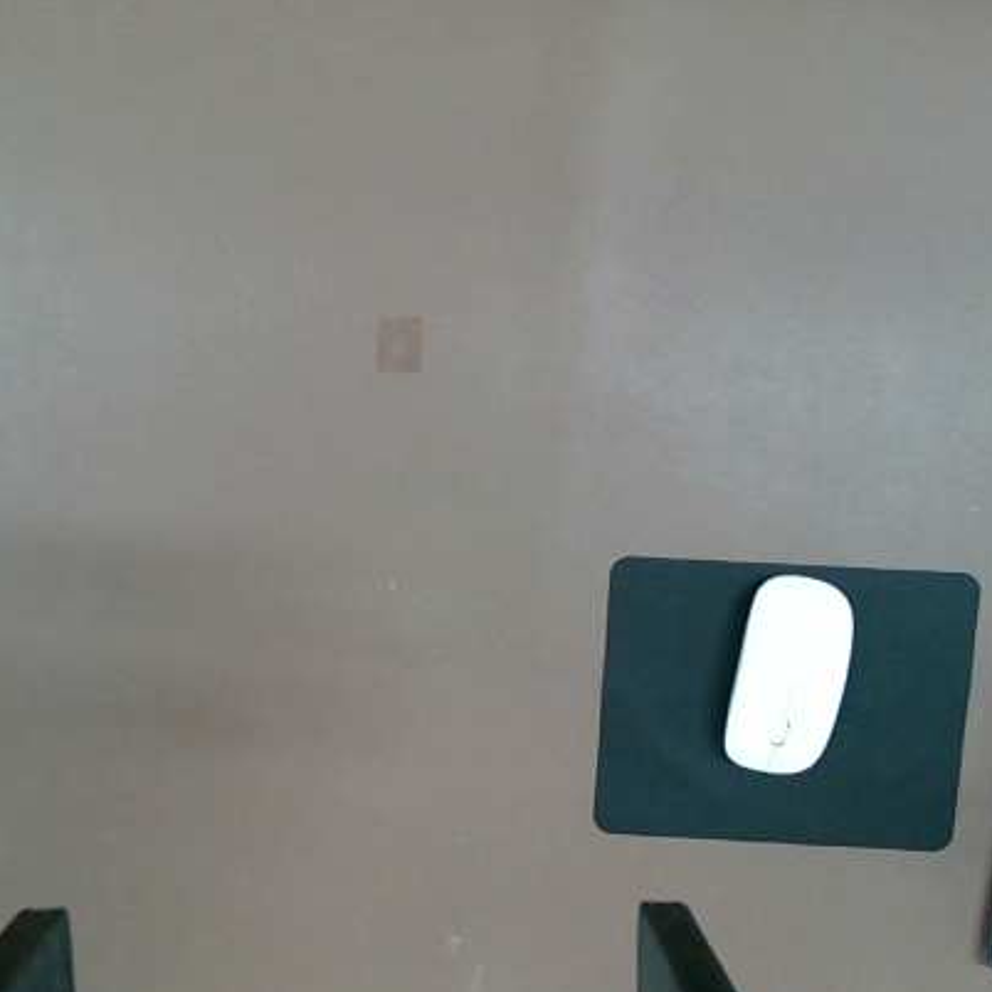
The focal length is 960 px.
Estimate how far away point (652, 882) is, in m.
0.559
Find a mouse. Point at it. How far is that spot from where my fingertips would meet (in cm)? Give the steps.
Where the fingertips would meet: at (359, 922), depth ≈ 16.4 cm
Mouse: at (793, 667), depth ≈ 52.7 cm
Ahead = object depth - fingertip depth = 52.7 - 16.4 = 36.3 cm
Right of the fingertips ≈ 21.7 cm
Down from the fingertips ≈ -0.3 cm
Straight-line distance = √(ahead² + right² + down²) = √(36.3² + 21.7² + (-0.3)²) = 42.3 cm
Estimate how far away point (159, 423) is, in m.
0.541
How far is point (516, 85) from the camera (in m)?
0.513
